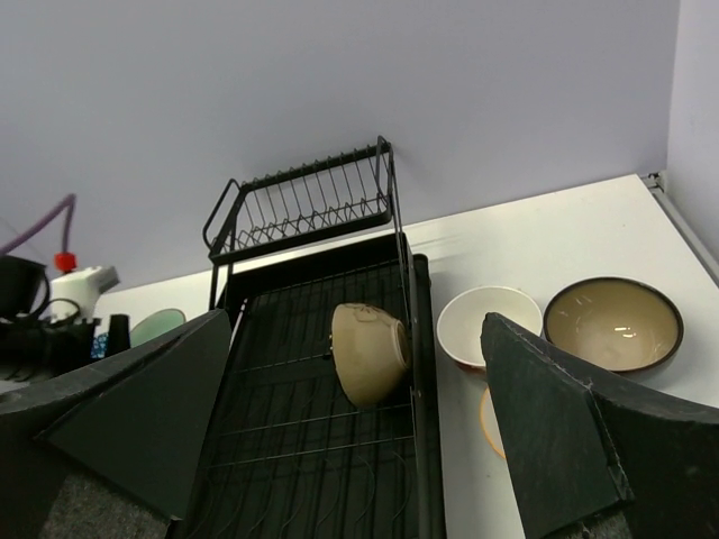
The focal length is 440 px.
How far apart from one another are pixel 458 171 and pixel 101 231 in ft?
2.281

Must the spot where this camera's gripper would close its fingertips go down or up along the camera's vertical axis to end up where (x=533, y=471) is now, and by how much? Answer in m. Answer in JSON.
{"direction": "down", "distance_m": 0.029}

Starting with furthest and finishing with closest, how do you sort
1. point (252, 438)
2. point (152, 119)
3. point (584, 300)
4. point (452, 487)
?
point (152, 119), point (252, 438), point (584, 300), point (452, 487)

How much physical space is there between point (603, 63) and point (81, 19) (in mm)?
721

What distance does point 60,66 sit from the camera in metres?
0.657

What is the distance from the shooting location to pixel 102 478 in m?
0.081

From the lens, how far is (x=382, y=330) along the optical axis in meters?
0.445

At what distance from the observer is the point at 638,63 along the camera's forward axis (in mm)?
584

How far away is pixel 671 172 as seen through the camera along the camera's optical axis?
65.4 cm

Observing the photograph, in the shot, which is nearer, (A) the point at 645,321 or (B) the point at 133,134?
(A) the point at 645,321

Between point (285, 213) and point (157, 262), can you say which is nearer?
point (285, 213)

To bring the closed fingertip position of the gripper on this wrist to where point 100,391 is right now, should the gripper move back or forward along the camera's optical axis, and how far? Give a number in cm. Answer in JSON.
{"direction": "back", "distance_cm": 6.8}

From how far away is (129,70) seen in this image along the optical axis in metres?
0.650

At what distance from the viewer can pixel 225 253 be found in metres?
0.612

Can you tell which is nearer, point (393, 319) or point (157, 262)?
point (393, 319)

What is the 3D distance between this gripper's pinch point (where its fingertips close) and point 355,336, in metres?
0.290

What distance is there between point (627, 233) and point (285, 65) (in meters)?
0.531

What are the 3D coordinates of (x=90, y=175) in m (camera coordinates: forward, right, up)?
(0.781, -0.495, 0.163)

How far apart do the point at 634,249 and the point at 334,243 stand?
1.457ft

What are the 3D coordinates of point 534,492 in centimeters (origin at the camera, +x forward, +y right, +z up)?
(10.2, 3.9, -5.2)

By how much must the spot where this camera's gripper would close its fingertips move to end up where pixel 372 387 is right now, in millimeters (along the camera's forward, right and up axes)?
(287, 10, -101)

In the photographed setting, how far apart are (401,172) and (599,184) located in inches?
12.33

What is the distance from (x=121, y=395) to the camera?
87mm

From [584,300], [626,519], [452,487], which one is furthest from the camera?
[584,300]

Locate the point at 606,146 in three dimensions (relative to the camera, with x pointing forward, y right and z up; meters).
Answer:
(0.661, 0.359, 0.182)

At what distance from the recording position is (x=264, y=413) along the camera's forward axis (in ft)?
1.815

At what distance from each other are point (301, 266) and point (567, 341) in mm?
382
